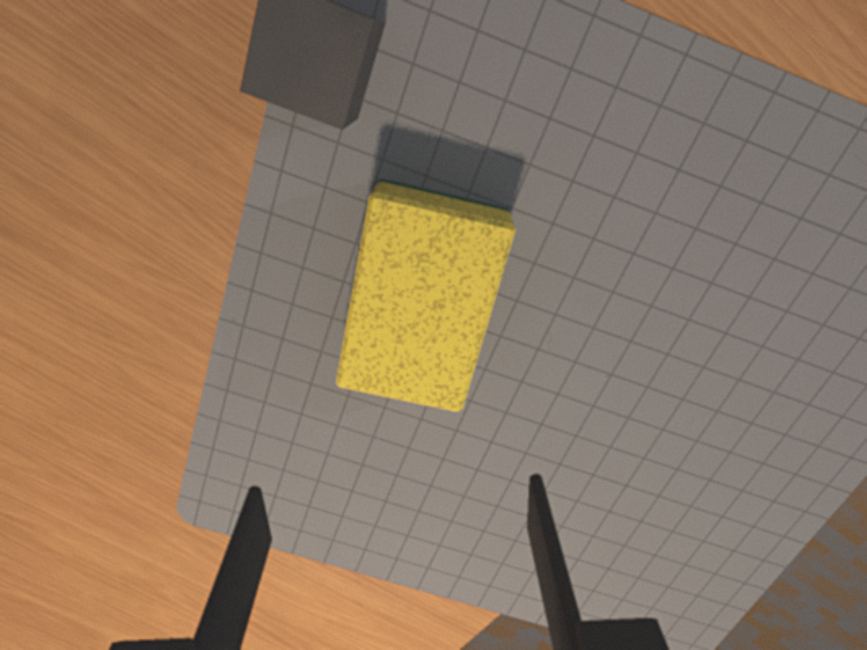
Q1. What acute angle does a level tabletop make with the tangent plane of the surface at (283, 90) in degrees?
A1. 0 deg

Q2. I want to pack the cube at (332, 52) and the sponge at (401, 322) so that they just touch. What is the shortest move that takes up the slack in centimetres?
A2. 2.7 centimetres

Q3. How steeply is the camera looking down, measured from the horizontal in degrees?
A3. 65 deg

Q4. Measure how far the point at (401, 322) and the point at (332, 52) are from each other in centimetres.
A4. 11.0 centimetres

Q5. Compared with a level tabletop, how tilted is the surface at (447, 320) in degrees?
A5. 0 deg

